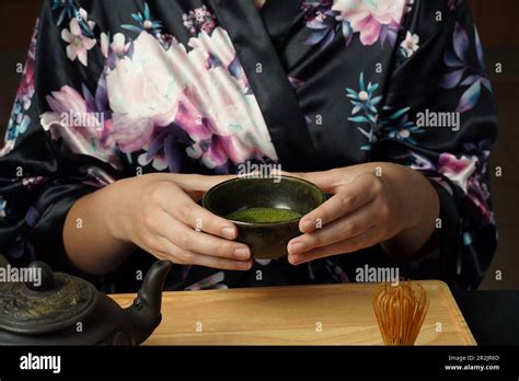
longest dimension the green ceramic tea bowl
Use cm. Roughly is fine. 11 centimeters
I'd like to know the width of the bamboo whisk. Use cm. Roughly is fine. 6 centimeters
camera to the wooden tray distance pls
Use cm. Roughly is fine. 122 centimeters
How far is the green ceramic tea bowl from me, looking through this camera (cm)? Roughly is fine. 120 centimeters
